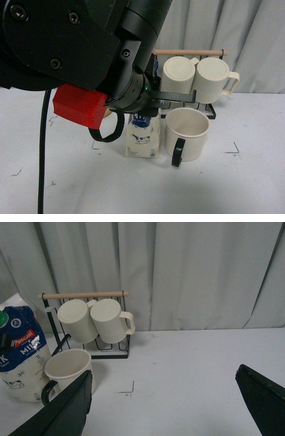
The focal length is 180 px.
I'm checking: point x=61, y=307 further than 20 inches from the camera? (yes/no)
no

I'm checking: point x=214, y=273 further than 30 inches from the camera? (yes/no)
no

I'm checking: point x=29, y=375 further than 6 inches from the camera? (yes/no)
yes

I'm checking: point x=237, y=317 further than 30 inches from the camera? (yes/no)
no

